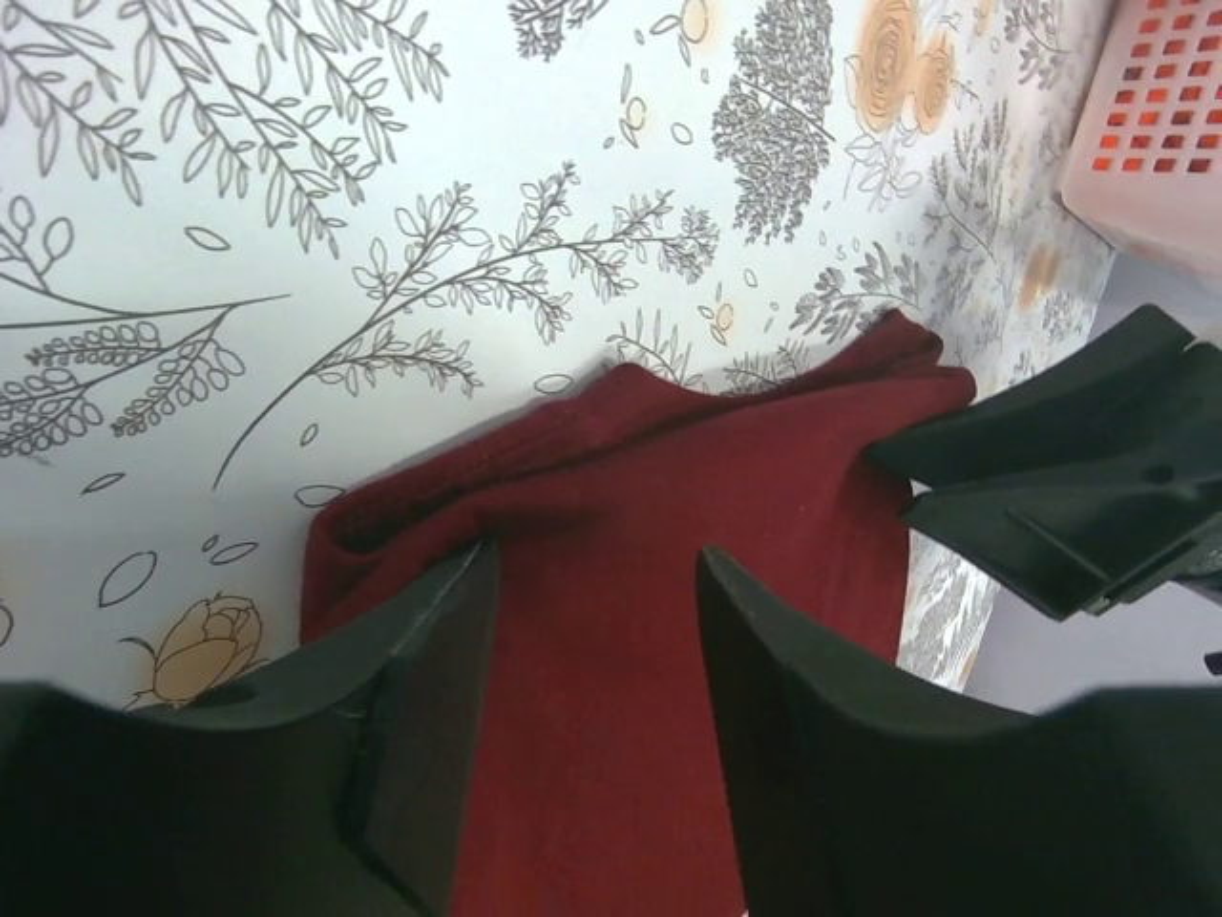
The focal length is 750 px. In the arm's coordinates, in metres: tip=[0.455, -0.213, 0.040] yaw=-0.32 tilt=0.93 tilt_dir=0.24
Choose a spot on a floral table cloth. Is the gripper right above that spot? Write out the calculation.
Floral table cloth: at (316, 237)
Where the gripper would land: (536, 530)
Error right in the picture ≈ -0.036 m
Error up in the picture ≈ 0.063 m
Picture right, in the arm's axes = (cos(yaw), sin(yaw)) = (cos(-0.32), sin(-0.32)) = (0.949, -0.315)
Picture up, in the arm's axes = (-sin(yaw), cos(yaw)) = (0.315, 0.949)
Move = error right × picture right + error up × picture up = -0.036 × (0.949, -0.315) + 0.063 × (0.315, 0.949) = (-0.014, 0.071) m
Goal = tip + move = (0.455, -0.213) + (-0.014, 0.071) = (0.441, -0.142) m
Distance to move = √((-0.014)² + 0.071²) = 0.072 m
Lined up (within 0.02 m)? 0.072 ≥ 0.02, so no
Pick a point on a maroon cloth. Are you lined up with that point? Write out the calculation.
Maroon cloth: at (596, 816)
Where the gripper would land: (536, 530)
Error right in the picture ≈ 0.014 m
Error up in the picture ≈ -0.094 m
Picture right, in the arm's axes = (cos(yaw), sin(yaw)) = (cos(-0.32), sin(-0.32)) = (0.949, -0.315)
Picture up, in the arm's axes = (-sin(yaw), cos(yaw)) = (0.315, 0.949)
Move = error right × picture right + error up × picture up = 0.014 × (0.949, -0.315) + (-0.094) × (0.315, 0.949) = (-0.016, -0.094) m
Goal = tip + move = (0.455, -0.213) + (-0.016, -0.094) = (0.439, -0.307) m
Distance to move = √((-0.016)² + (-0.094)²) = 0.095 m
Lined up (within 0.02 m)? 0.095 ≥ 0.02, so no
